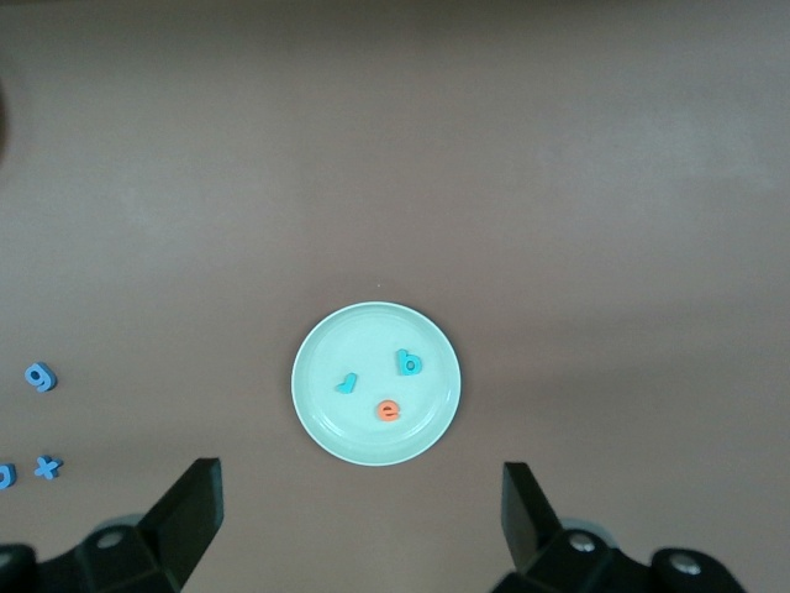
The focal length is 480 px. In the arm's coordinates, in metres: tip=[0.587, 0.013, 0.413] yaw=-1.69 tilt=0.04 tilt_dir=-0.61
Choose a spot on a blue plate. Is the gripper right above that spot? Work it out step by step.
Blue plate: at (377, 373)
Where the gripper would land: (379, 320)
Error right in the image ~ -0.004 m
Error up in the image ~ -0.066 m
Image right, in the arm's axes = (cos(yaw), sin(yaw)) = (cos(-1.69), sin(-1.69)) = (-0.119, -0.993)
Image up, in the arm's axes = (-sin(yaw), cos(yaw)) = (0.993, -0.119)
Move = error right * image right + error up * image up = -0.004 * (-0.119, -0.993) + (-0.066) * (0.993, -0.119) = (-0.065, 0.012) m
Goal = tip + move = (0.587, 0.013) + (-0.065, 0.012) = (0.522, 0.025) m
Distance to move = sqrt((-0.065)**2 + 0.012**2) = 0.066 m
Lined up (within 0.02 m)? 0.066 >= 0.02, so no
